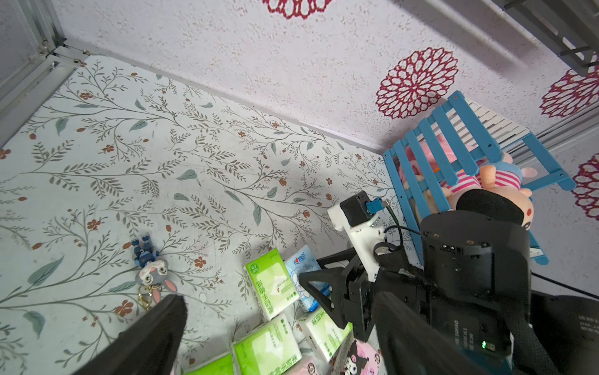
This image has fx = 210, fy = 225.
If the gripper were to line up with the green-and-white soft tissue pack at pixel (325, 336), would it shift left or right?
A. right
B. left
A.
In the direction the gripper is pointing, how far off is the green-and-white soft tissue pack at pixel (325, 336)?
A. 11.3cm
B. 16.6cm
A.
